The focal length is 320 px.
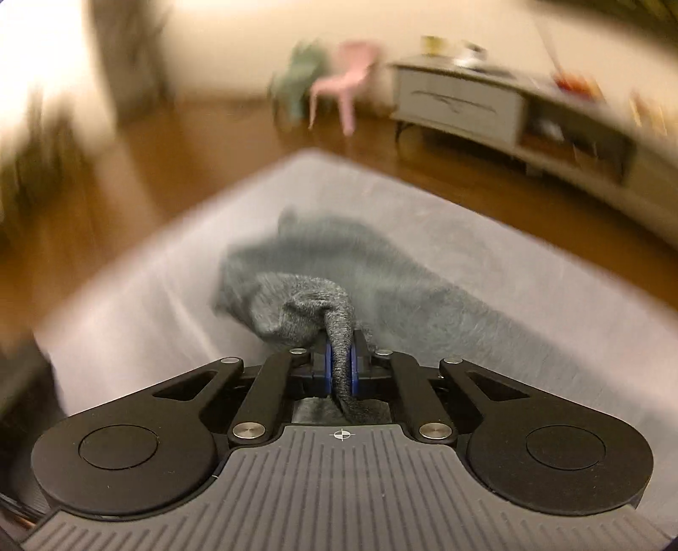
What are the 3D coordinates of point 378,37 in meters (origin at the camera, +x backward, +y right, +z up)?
(-1.439, 0.192, 1.346)

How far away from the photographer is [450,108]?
1.144m

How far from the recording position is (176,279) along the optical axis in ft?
1.000

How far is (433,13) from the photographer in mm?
1135

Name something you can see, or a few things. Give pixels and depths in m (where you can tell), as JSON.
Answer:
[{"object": "brown wooden floor", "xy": [170, 148], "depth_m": 1.986}, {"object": "green chair", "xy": [301, 81], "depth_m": 1.798}, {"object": "grey knitted garment", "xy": [398, 280]}, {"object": "pale lilac sheet", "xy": [127, 322], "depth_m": 0.270}, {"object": "pink chair", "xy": [348, 81], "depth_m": 1.591}, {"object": "low grey cabinet", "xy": [466, 102], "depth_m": 1.072}]

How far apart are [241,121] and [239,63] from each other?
822 mm

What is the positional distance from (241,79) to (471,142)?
219.5cm

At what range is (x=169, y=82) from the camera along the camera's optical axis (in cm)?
319.7

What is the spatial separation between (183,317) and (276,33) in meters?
2.459

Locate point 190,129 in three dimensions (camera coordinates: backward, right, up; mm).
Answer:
(-2236, -1289, 1202)

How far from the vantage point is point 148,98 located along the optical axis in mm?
3042

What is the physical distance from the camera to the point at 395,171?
51.14 inches

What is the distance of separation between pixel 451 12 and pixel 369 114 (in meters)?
0.878

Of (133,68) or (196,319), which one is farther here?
(133,68)

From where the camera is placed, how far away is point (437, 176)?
1246 mm

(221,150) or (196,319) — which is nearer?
(196,319)

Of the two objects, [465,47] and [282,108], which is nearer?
[465,47]

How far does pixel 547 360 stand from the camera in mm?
205
